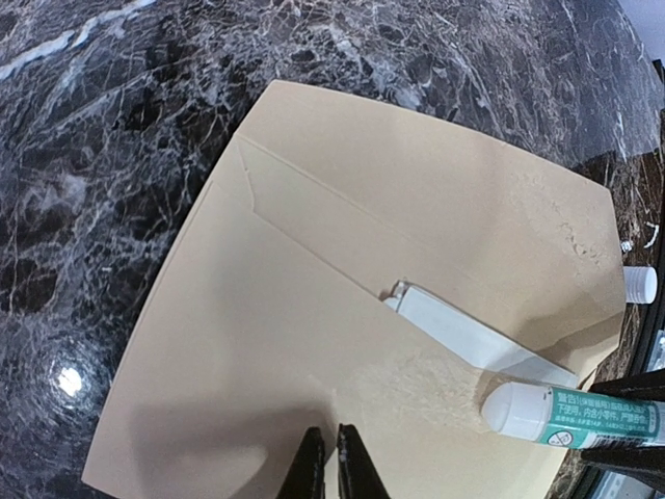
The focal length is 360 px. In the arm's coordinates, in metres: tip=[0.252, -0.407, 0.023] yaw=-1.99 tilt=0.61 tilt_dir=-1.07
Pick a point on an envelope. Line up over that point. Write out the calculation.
Envelope: at (338, 197)
Going straight down, the gripper lands at: (326, 434)
Error right in the picture ≈ 0.004 m
Error up in the picture ≈ 0.070 m
Picture right, in the arm's axes = (cos(yaw), sin(yaw)) = (cos(-1.99), sin(-1.99)) = (-0.407, -0.913)
Picture up, in the arm's axes = (-sin(yaw), cos(yaw)) = (0.913, -0.407)
Move = error right × picture right + error up × picture up = 0.004 × (-0.407, -0.913) + 0.070 × (0.913, -0.407) = (0.062, -0.032) m
Goal = tip + move = (0.252, -0.407) + (0.062, -0.032) = (0.314, -0.439) m
Length of the move = √(0.062² + (-0.032)²) = 0.070 m
Lined up before the move (within 0.02 m)? 0.070 ≥ 0.02, so no
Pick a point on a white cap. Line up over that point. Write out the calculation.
White cap: at (515, 411)
Going straight down, the gripper lands at: (326, 434)
Error right in the picture ≈ 0.065 m
Error up in the picture ≈ -0.004 m
Picture right, in the arm's axes = (cos(yaw), sin(yaw)) = (cos(-1.99), sin(-1.99)) = (-0.407, -0.913)
Picture up, in the arm's axes = (-sin(yaw), cos(yaw)) = (0.913, -0.407)
Move = error right × picture right + error up × picture up = 0.065 × (-0.407, -0.913) + (-0.004) × (0.913, -0.407) = (-0.030, -0.058) m
Goal = tip + move = (0.252, -0.407) + (-0.030, -0.058) = (0.222, -0.465) m
Length of the move = √((-0.030)² + (-0.058)²) = 0.065 m
Lined up before the move (within 0.02 m)? 0.065 ≥ 0.02, so no
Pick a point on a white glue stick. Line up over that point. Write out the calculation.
White glue stick: at (557, 416)
Going straight down, the gripper lands at: (326, 434)
Error right in the picture ≈ 0.076 m
Error up in the picture ≈ -0.007 m (measured in the arm's xy plane; from this camera angle, the point appears above the landing spot)
Picture right, in the arm's axes = (cos(yaw), sin(yaw)) = (cos(-1.99), sin(-1.99)) = (-0.407, -0.913)
Picture up, in the arm's axes = (-sin(yaw), cos(yaw)) = (0.913, -0.407)
Move = error right × picture right + error up × picture up = 0.076 × (-0.407, -0.913) + (-0.007) × (0.913, -0.407) = (-0.037, -0.067) m
Goal = tip + move = (0.252, -0.407) + (-0.037, -0.067) = (0.215, -0.474) m
Length of the move = √((-0.037)² + (-0.067)²) = 0.077 m
Lined up before the move (within 0.02 m)? 0.077 ≥ 0.02, so no
